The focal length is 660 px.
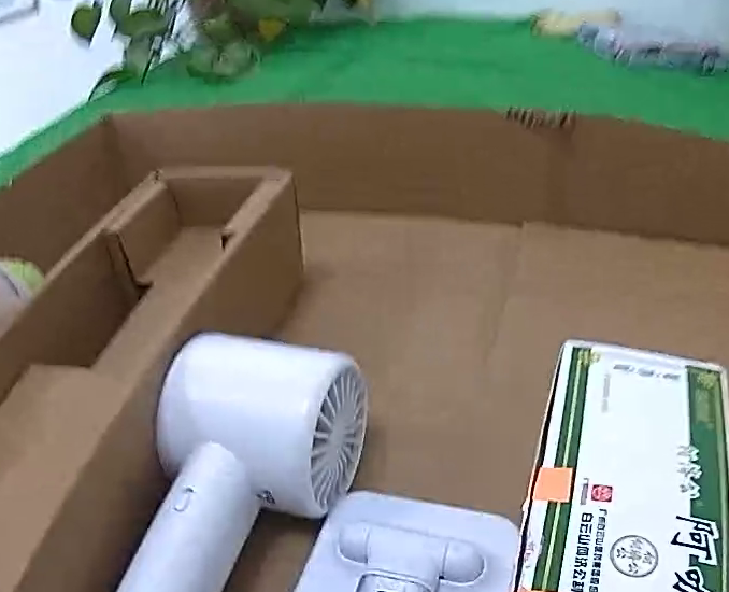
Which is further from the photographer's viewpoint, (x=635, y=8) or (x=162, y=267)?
(x=635, y=8)

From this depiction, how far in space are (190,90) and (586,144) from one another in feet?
2.25

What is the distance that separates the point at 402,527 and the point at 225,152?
12.19 inches

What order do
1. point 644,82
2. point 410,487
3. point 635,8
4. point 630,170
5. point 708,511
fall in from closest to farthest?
point 708,511 < point 410,487 < point 630,170 < point 644,82 < point 635,8

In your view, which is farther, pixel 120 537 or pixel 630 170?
pixel 630 170

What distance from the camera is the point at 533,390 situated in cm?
28.5

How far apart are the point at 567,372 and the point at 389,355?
10.3 centimetres

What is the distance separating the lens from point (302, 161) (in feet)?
1.41

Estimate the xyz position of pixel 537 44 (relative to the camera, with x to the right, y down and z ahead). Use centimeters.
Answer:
(26.3, -42.2, 100.9)

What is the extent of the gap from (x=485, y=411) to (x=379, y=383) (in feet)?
0.16

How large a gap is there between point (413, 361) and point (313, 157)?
6.98 inches

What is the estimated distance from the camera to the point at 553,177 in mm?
392

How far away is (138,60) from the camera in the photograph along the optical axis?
3.366 feet

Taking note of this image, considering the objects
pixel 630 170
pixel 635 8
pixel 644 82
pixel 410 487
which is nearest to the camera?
pixel 410 487

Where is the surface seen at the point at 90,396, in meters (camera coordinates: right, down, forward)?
(-0.102, 0.032, 0.230)

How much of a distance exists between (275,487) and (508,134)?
263 millimetres

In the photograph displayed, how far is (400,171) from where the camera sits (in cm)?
41.4

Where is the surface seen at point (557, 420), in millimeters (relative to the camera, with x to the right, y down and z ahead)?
(64, 40, 210)

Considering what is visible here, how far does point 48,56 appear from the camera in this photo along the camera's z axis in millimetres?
1558

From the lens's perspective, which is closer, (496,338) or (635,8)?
(496,338)

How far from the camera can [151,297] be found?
11.93 inches

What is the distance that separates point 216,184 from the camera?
348mm

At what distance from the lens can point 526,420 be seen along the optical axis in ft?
0.89
